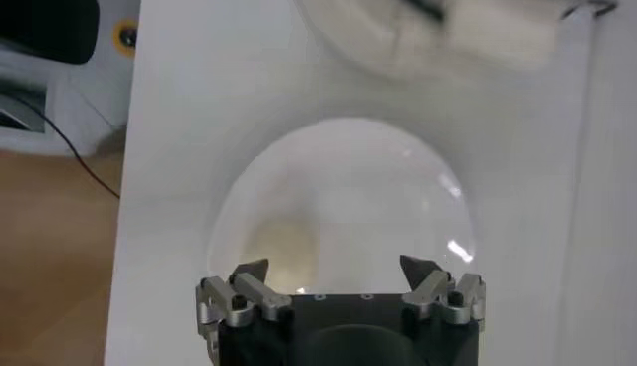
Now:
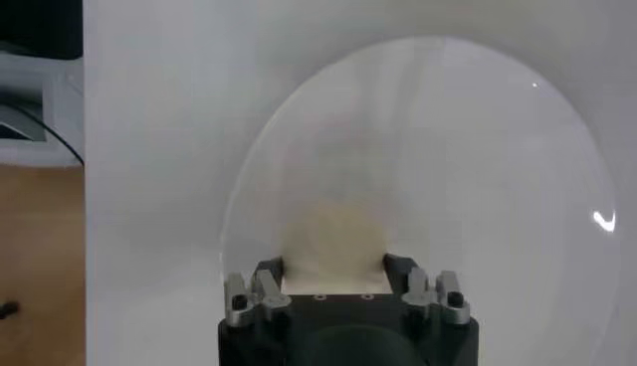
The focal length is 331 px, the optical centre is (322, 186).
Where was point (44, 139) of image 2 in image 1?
[42, 131]
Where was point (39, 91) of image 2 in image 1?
[43, 88]
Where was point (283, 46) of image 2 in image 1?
[263, 112]
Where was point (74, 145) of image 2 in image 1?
[70, 138]
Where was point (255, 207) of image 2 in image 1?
[233, 220]
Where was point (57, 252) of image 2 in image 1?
[35, 233]
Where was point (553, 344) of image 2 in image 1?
hidden
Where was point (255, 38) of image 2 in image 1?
[245, 105]
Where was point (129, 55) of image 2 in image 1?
[158, 109]
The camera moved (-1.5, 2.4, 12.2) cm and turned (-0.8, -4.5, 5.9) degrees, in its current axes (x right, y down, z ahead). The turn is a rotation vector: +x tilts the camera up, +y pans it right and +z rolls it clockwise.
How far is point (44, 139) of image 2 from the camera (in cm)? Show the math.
In image 1: (42, 131)
Lens distortion: small
Corrected for the turn = (42, 131) rotated by (0.8, 4.5, -5.9) degrees = (79, 156)
Shift in x = 79 − 44 = 35 px
Pixels from centre = 79 − 322 = -243 px
Depth = (focal length × move right − pixels from centre × move ahead) ÷ shift = (331 × (-1.5) − (-243) × 12.2) ÷ 35 = (-496.5 − (-2964.6)) ÷ 35 = 2468.1 ÷ 35 = 70.5 cm
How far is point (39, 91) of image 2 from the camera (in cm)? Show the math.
In image 1: (43, 88)
Lens distortion: small
Corrected for the turn = (43, 88) rotated by (0.8, 4.5, -5.9) degrees = (76, 115)
Shift in x = 76 − 39 = 37 px
Pixels from centre = 76 − 322 = -246 px
Depth = (focal length × move right − pixels from centre × move ahead) ÷ shift = (331 × (-1.5) − (-246) × 12.2) ÷ 37 = (-496.5 − (-3001.2)) ÷ 37 = 2504.7 ÷ 37 = 67.7 cm
